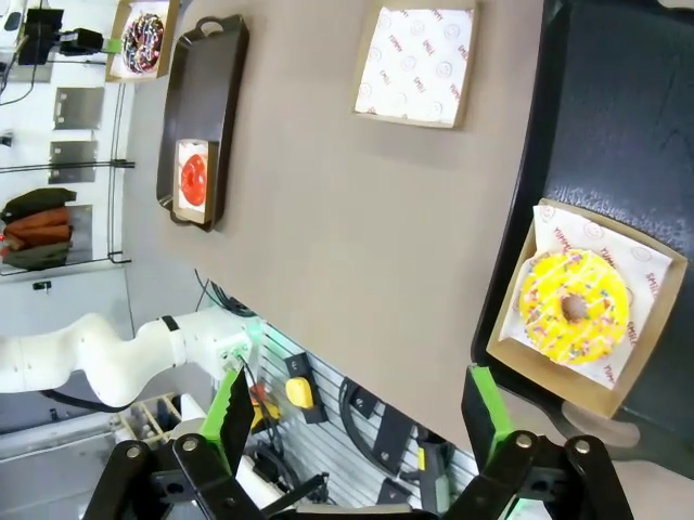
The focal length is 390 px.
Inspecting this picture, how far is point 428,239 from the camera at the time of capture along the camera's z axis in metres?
0.40

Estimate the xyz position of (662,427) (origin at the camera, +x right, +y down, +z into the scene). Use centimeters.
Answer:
(27.9, 13.9, 24.9)

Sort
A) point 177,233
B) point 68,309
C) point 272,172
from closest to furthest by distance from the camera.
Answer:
point 272,172, point 177,233, point 68,309

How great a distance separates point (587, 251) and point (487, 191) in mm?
119

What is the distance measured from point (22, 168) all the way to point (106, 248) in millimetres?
1281

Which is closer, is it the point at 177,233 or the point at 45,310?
the point at 177,233

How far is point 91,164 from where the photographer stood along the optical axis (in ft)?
10.56

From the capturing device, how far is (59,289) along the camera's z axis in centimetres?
324.8

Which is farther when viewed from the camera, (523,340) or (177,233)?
(177,233)

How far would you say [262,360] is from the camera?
2.896 ft

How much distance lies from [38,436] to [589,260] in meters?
4.56

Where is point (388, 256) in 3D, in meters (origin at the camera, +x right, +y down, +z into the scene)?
(0.045, -0.016, 0.439)

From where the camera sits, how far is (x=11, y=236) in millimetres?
2634

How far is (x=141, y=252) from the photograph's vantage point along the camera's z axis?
11.043 ft

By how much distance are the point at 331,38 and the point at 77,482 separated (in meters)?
4.01

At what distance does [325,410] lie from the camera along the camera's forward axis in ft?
2.50

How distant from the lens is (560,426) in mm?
295

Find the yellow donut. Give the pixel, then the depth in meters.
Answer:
(573, 306), 0.273 meters
